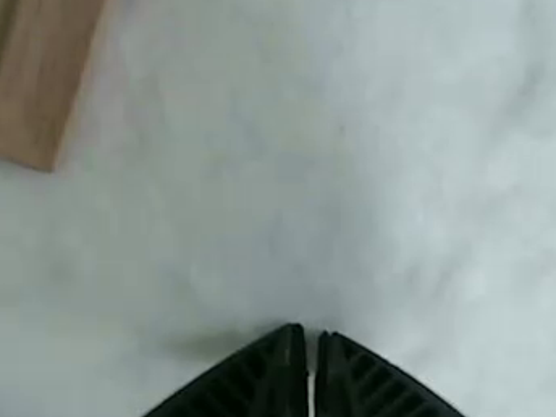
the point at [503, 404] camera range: 0.121 metres
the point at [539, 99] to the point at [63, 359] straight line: 0.085 metres
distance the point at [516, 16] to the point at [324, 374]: 0.061 metres
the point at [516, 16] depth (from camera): 0.107 metres
